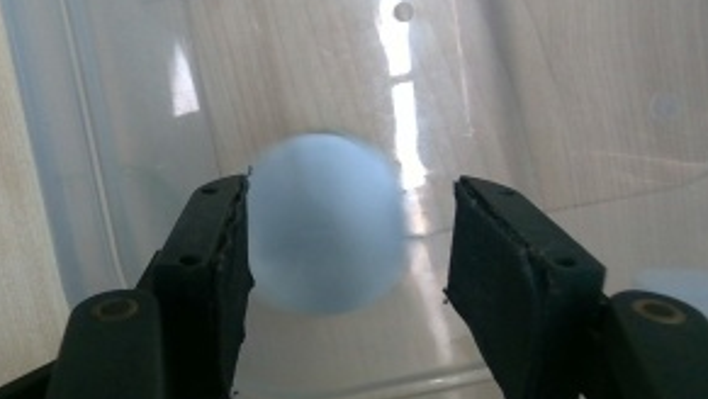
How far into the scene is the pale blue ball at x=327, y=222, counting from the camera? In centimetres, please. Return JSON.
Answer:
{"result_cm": 17.3}
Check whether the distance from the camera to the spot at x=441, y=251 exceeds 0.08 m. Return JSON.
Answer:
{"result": true}
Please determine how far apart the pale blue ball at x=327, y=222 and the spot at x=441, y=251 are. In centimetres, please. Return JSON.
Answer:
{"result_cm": 4.0}
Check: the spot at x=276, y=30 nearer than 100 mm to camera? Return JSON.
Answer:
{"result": false}
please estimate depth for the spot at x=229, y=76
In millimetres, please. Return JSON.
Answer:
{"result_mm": 165}
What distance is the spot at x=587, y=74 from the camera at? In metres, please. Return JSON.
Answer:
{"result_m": 0.176}
